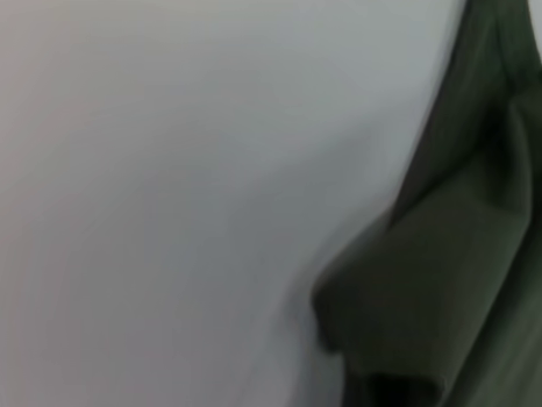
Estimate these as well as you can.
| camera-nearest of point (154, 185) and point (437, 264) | point (154, 185) |
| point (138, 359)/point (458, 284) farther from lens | point (458, 284) |
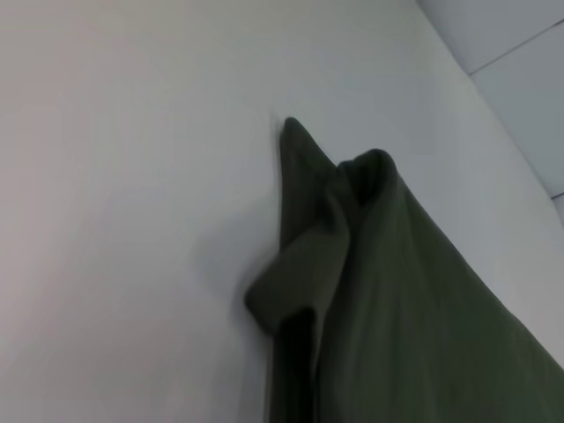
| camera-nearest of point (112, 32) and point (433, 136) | point (112, 32) |
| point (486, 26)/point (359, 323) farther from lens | point (486, 26) |
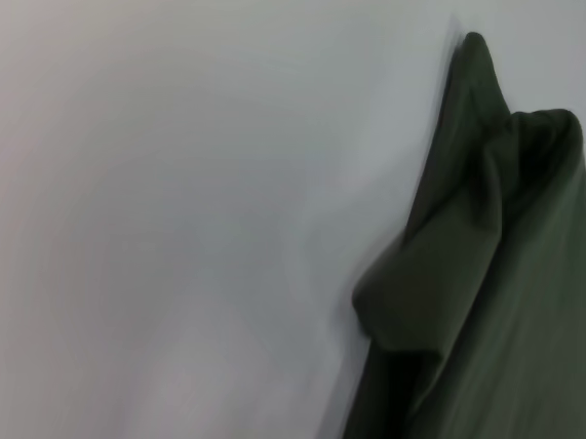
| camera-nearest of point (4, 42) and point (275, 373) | point (4, 42) |
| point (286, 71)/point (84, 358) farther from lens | point (286, 71) |
